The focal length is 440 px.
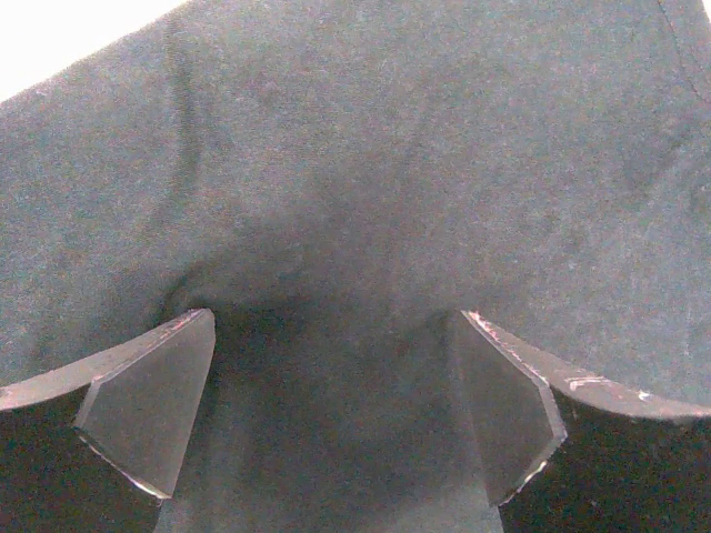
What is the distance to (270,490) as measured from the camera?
0.157m

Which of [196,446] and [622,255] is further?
[622,255]

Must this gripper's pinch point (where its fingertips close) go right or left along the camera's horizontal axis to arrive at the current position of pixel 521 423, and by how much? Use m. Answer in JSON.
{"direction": "right", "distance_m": 0.041}

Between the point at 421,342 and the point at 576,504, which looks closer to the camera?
the point at 576,504

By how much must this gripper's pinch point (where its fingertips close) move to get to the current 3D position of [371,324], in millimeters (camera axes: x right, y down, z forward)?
(13, 3, 10)

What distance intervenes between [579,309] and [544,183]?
0.179 ft

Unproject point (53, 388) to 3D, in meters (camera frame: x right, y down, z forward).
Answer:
(-0.055, 0.022, 0.081)

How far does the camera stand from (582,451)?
0.220 ft

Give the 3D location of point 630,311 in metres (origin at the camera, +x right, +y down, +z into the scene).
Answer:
(0.120, 0.018, 0.188)

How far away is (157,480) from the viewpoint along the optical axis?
0.109m

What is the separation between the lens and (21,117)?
0.137 m

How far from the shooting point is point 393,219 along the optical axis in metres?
0.161

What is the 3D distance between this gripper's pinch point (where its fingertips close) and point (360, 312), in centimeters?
1.2

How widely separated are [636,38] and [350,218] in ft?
0.469

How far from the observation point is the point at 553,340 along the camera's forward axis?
0.181 meters

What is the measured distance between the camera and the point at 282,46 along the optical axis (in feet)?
0.499

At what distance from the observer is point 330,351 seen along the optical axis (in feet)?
0.517

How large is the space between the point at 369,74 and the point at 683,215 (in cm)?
14.9

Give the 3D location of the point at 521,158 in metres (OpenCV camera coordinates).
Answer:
(0.067, -0.044, 0.174)

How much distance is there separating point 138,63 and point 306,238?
0.259 ft

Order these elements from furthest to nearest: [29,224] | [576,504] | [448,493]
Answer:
1. [448,493]
2. [29,224]
3. [576,504]

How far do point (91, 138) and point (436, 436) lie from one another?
0.160 m

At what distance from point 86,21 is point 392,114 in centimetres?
10.6

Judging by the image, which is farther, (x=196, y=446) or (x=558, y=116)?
(x=558, y=116)

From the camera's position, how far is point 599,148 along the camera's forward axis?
181 millimetres

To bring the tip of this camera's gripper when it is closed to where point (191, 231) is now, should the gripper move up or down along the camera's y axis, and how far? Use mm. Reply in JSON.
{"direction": "up", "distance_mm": 29}

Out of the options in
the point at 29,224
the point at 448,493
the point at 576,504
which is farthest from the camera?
the point at 448,493
